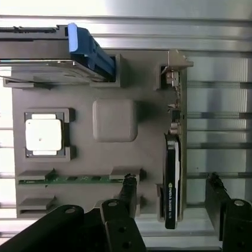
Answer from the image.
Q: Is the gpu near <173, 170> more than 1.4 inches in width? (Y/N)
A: N
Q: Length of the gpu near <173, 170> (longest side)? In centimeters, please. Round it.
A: 9 centimeters
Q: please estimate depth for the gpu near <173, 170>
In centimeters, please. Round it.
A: 22 centimeters
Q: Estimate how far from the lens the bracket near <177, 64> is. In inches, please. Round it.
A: 7 inches
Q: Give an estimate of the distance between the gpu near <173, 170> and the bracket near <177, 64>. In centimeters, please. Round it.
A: 10 centimeters
